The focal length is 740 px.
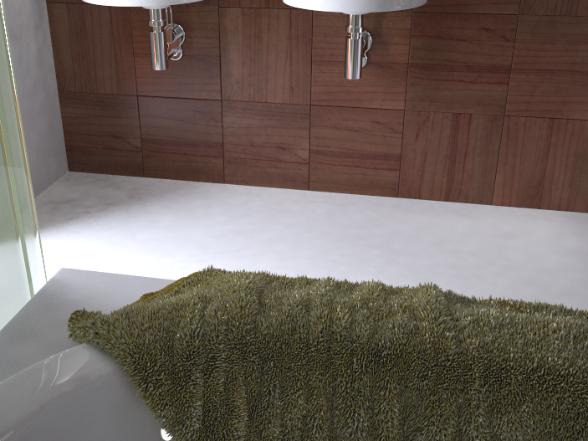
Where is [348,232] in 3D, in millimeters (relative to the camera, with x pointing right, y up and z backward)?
(173, -38, -2386)

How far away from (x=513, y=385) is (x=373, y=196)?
175cm

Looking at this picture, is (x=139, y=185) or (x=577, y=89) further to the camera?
(x=139, y=185)

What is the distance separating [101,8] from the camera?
2.54 meters

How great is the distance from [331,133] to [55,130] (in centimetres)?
102

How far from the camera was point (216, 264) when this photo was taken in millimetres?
2185

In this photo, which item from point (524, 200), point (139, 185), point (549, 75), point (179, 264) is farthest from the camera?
point (139, 185)

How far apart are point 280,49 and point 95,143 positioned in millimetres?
806

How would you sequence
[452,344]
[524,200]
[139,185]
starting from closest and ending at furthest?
[452,344], [524,200], [139,185]

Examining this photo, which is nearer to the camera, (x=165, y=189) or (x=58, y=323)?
(x=58, y=323)

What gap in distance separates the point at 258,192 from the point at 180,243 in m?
0.46

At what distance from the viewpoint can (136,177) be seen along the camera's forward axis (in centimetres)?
279

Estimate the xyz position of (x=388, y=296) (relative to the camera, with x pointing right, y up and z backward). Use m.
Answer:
(0.14, -0.11, -1.09)

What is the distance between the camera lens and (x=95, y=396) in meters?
0.91

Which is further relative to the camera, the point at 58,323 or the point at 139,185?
the point at 139,185

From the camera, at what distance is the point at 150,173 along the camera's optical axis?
2778 mm

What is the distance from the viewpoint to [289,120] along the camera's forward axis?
8.48 ft

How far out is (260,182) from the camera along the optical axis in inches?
107

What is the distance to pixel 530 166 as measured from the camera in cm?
250

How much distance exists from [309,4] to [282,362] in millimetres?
1317

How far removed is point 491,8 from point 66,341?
1.78m

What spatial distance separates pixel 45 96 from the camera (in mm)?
2618

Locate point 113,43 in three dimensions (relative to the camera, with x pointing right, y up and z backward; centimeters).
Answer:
(-64, 62, -259)
